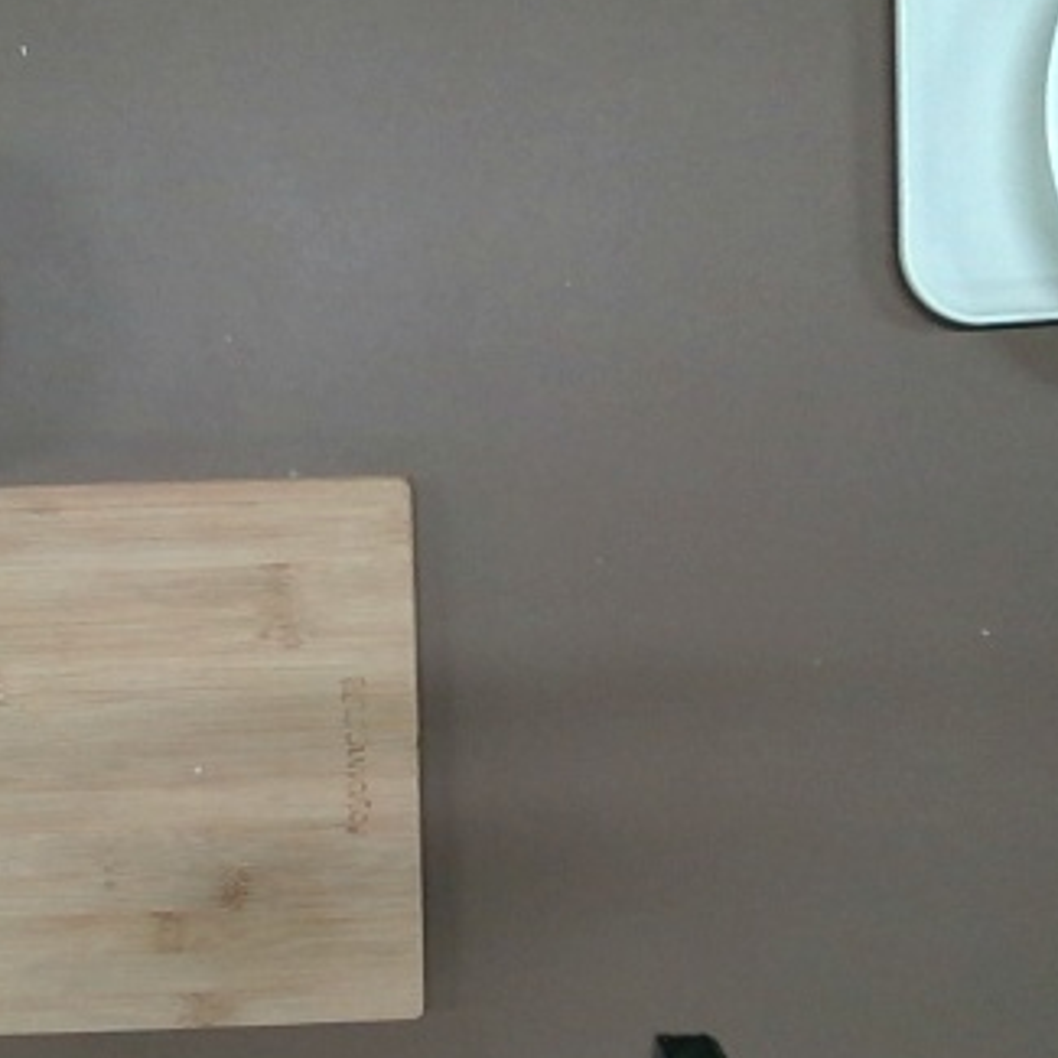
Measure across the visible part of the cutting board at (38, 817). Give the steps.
Actual size ≈ 23.6 cm
Edge pixels: (28, 491), (46, 1031)
Apparent size = √((46 - 28)² + (1031 - 491)²) = 540 px
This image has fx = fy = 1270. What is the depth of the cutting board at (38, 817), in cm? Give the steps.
Distance = focal length · actual size / apparent size = 1270 · 23.6 / 540 = 55.5 cm
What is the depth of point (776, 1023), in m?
0.574
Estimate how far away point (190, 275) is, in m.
0.527
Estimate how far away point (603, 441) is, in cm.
54.0
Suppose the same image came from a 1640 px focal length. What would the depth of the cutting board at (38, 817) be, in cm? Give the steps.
Distance = focal length · actual size / apparent size = 1640 · 23.6 / 540 = 71.7 cm
